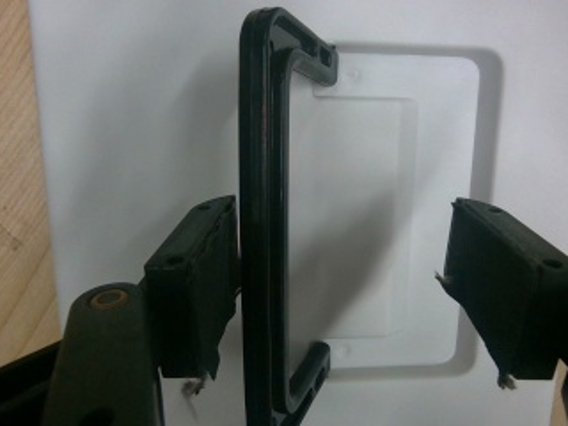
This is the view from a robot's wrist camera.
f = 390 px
In camera coordinates, the spot at pixel [263, 20] has a depth of 3.0 inches.
The depth of the spot at pixel [52, 38] exceeds that of the black handle at [265, 213] by 1.7 inches.
Between the spot at pixel [153, 55] and the spot at pixel [519, 274], the greater distance from the camera belongs to the spot at pixel [153, 55].
